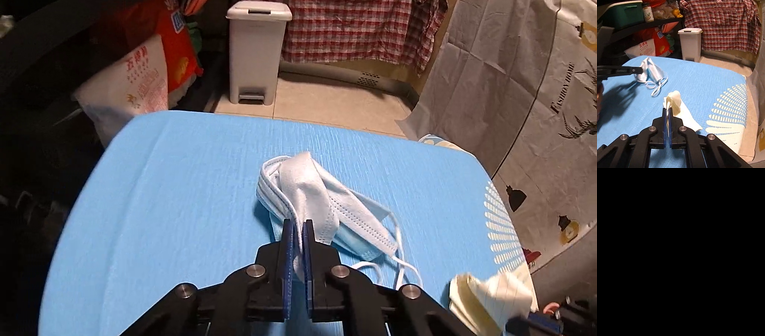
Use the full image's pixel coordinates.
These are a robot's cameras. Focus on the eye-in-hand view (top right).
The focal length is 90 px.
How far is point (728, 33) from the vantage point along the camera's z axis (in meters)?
0.716

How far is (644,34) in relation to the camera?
560 millimetres

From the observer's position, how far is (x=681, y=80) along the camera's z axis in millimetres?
234

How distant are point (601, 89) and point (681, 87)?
0.179 m

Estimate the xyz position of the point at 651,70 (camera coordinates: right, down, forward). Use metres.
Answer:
(-0.076, -0.036, 0.232)

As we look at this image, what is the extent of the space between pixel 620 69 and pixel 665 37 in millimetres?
750

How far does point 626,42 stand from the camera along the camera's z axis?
469 mm

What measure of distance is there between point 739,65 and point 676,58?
0.715 meters

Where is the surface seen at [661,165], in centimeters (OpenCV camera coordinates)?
(-2.3, 11.7, 9.3)

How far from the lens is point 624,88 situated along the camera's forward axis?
225 mm

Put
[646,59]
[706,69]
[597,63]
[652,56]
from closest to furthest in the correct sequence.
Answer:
[597,63]
[646,59]
[706,69]
[652,56]

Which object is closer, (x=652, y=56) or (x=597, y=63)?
(x=597, y=63)

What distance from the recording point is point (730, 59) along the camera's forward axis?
0.943 m

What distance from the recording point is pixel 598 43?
0.096m

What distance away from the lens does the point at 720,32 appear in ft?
2.464

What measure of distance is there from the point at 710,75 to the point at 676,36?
2.890ft

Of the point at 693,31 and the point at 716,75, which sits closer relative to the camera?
the point at 716,75

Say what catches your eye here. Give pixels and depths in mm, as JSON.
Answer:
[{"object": "cream paper napkin", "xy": [679, 109], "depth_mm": 136}]
